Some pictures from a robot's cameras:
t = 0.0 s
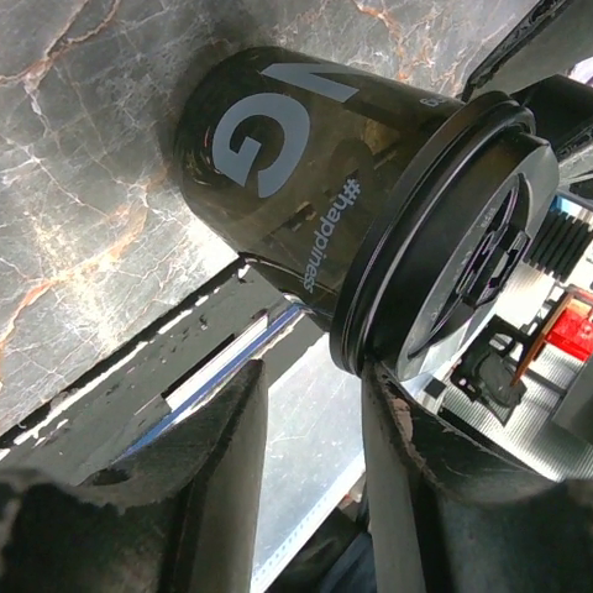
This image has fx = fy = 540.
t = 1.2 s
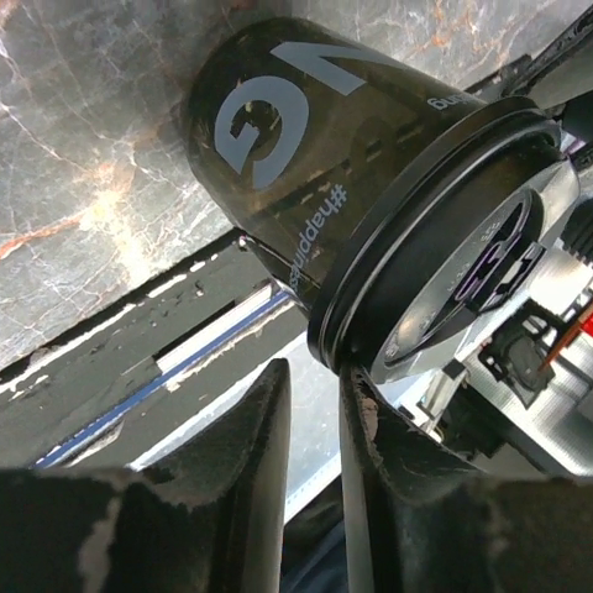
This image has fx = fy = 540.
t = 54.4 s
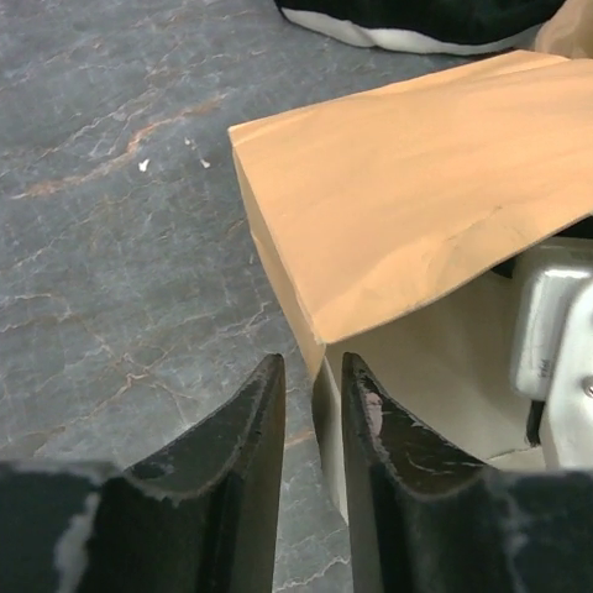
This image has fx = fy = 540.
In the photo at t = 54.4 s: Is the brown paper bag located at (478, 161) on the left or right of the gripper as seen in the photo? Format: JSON {"answer": "right"}
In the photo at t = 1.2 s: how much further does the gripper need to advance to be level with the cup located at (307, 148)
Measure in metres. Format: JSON {"answer_m": 0.032}
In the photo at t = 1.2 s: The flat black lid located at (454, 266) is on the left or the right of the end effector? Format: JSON {"answer": "right"}
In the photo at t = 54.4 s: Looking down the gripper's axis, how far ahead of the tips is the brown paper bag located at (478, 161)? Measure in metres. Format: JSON {"answer_m": 0.050}
